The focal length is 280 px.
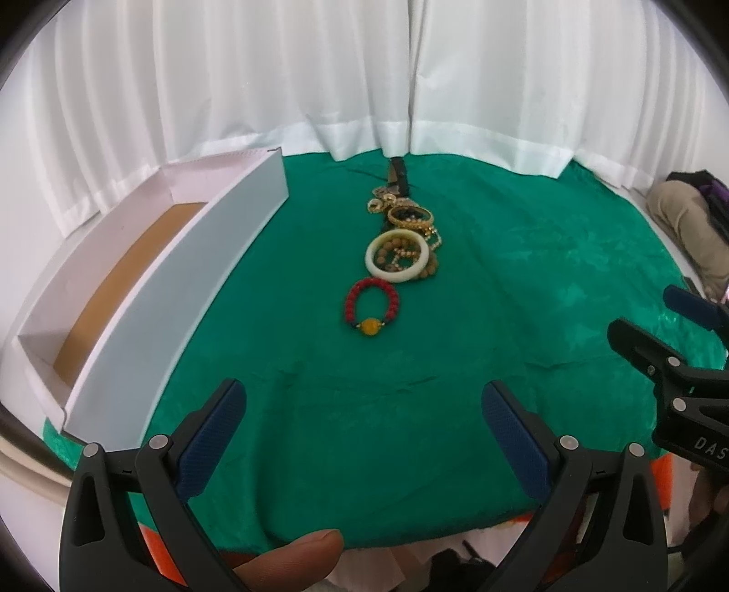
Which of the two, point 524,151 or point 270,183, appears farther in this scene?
point 524,151

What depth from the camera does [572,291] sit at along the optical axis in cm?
27.1

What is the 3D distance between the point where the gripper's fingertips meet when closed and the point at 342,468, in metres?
0.093

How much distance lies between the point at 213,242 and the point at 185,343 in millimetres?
109

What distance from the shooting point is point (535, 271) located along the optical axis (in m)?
0.297

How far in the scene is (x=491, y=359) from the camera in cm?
22.3

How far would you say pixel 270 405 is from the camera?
0.203 metres

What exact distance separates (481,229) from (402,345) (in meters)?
0.227

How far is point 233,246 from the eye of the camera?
30.4 cm

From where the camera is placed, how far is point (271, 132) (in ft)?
1.800

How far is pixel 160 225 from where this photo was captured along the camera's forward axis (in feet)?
1.358

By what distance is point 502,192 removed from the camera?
439 mm

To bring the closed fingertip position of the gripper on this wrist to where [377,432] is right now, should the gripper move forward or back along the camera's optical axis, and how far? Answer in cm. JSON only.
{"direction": "forward", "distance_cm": 5.6}

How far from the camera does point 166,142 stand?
0.487 meters

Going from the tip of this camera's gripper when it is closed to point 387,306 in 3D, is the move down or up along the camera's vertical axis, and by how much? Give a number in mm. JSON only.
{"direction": "up", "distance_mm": 26}

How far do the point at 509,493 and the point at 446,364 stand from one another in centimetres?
12.2

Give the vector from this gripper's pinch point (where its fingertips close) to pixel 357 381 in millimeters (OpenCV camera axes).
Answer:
(-2, 32, 87)

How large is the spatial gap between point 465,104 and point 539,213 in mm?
307

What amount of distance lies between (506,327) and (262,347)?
0.232 m

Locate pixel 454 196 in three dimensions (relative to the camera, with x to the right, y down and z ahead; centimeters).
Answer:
(15.8, -17.0, 43.0)

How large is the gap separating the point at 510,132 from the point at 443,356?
0.558 m

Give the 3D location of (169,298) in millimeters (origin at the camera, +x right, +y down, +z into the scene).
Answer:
(-173, 1, 211)

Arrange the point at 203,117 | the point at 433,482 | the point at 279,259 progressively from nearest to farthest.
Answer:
the point at 433,482 → the point at 279,259 → the point at 203,117

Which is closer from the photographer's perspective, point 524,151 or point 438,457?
point 438,457

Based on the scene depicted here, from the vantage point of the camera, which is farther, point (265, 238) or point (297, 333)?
point (265, 238)

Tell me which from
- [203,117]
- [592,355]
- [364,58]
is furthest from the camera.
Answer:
[203,117]

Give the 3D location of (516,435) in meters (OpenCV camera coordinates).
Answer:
(0.049, 0.043, 0.070)
